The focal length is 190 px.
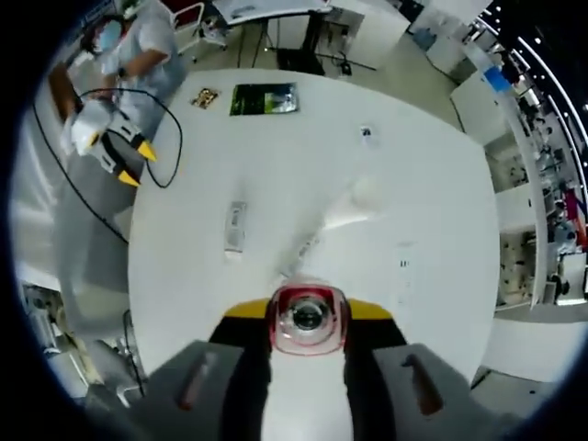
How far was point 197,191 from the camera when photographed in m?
0.321

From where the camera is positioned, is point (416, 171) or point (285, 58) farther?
point (285, 58)

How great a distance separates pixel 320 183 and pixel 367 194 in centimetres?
18.4

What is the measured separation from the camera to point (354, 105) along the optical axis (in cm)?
43.0

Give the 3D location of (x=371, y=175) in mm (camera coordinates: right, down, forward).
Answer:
(141, -87, 396)

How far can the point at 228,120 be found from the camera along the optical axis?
35.9 cm

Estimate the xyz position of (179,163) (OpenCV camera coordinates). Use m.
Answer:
(-0.261, -0.107, 0.323)

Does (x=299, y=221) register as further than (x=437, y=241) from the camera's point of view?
No

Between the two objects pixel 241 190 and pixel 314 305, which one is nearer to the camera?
pixel 314 305

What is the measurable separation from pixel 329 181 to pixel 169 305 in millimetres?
404

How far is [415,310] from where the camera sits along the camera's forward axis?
14.16 inches

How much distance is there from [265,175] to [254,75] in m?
0.302

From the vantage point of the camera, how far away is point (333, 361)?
1.009ft

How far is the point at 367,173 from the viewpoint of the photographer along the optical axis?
1.295ft

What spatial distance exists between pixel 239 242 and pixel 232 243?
0.035 ft

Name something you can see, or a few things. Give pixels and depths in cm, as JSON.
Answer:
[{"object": "white table", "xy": [423, 211], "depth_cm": 40.8}, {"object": "red cap", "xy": [306, 319], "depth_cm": 9.1}]

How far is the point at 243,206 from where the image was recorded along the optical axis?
12.17 inches

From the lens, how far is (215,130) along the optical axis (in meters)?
0.350
